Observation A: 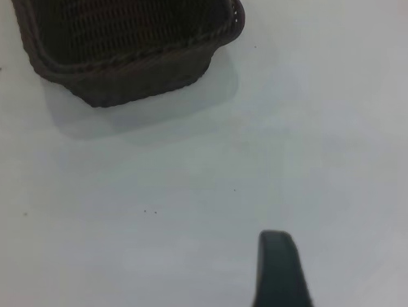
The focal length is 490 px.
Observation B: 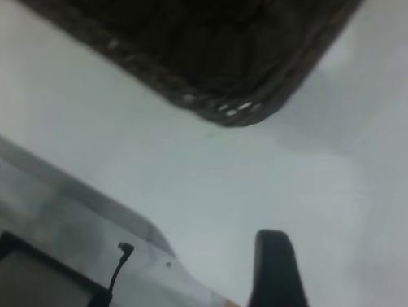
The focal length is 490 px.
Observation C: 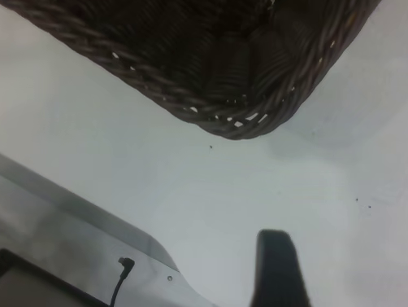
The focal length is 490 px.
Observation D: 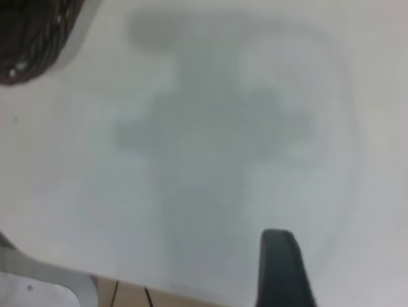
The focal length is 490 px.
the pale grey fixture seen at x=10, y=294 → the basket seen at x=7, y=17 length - 0.555 m
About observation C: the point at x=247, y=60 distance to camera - 0.280 m
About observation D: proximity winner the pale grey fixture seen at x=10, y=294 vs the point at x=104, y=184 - The point at x=104, y=184
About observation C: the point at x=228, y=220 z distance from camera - 0.363 m
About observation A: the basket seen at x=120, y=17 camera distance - 0.560 m
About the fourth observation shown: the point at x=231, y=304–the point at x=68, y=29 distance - 0.281 m
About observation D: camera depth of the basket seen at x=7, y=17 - 0.336 m
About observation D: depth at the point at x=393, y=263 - 0.462 m
